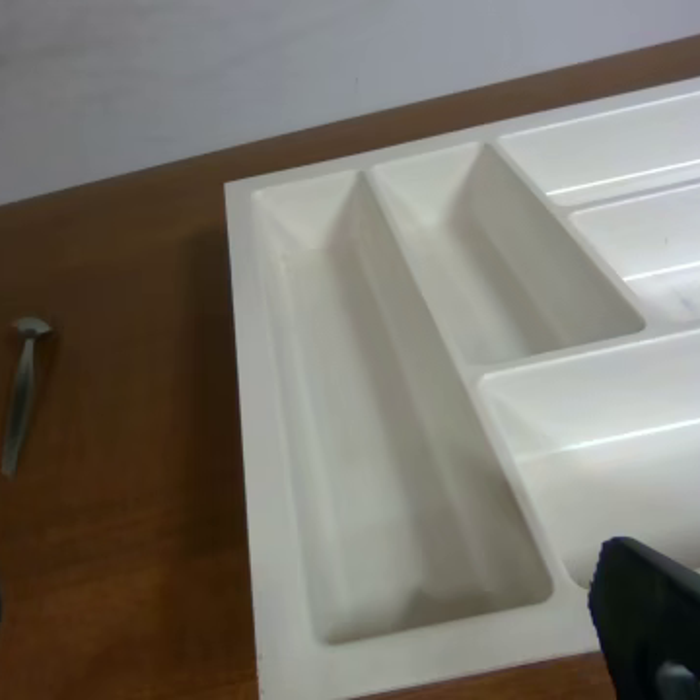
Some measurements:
- What's the horizontal offset of the metal spoon near [32, 327] from the tool tip in this view?
(1) left 7.1 inches (2) right 7.1 inches
- (1)
- Along the approach axis only, how far from the fingertips to the metal spoon near [32, 327]?
(1) 7.7 inches (2) 4.8 inches (3) 12.5 inches (4) 20.3 inches
- (3)
